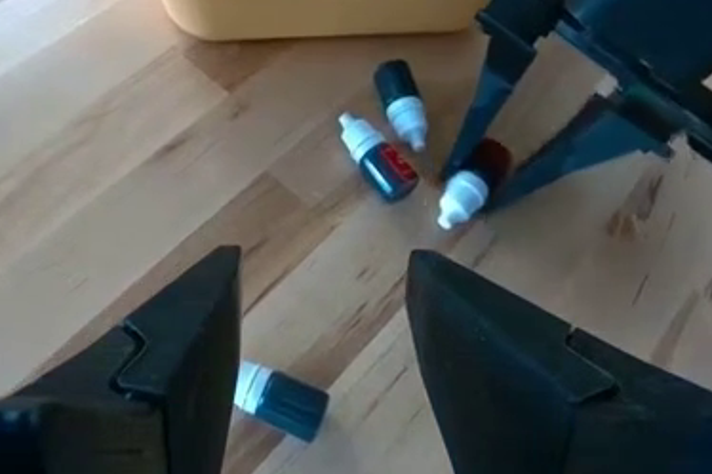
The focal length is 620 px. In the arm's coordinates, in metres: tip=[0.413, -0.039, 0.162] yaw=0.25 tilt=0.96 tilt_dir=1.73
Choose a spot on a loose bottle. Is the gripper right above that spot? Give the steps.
Loose bottle: at (282, 398)
Spot straight below the gripper: (258, 447)
Gap right in the image ≈ 0.008 m
Gap up in the image ≈ 0.014 m
Image right, in the arm's axes = (cos(yaw), sin(yaw)) = (cos(0.25), sin(0.25)) = (0.969, 0.247)
Image up, in the arm's axes = (-sin(yaw), cos(yaw)) = (-0.247, 0.969)
Move = gap right × image right + gap up × image up = 0.008 × (0.969, 0.247) + 0.014 × (-0.247, 0.969) = (0.004, 0.016) m
Target = tip + move = (0.413, -0.039) + (0.004, 0.016) = (0.417, -0.023) m
Distance to move = √(0.004² + 0.016²) = 0.016 m
Lined up (within 0.02 m)? 0.016 < 0.02, so yes
